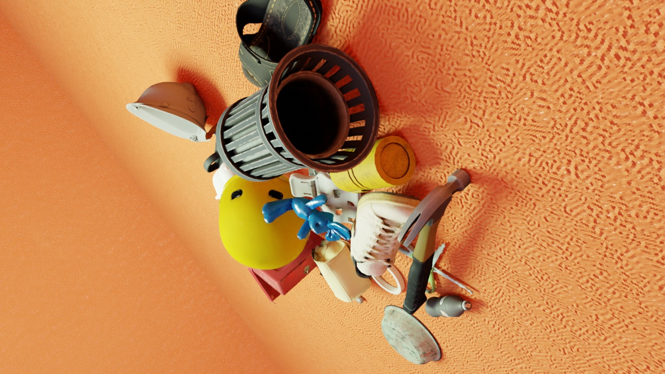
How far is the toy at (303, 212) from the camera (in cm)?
86.0
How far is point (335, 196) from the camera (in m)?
0.837
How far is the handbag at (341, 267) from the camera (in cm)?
103.8
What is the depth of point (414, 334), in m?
1.021
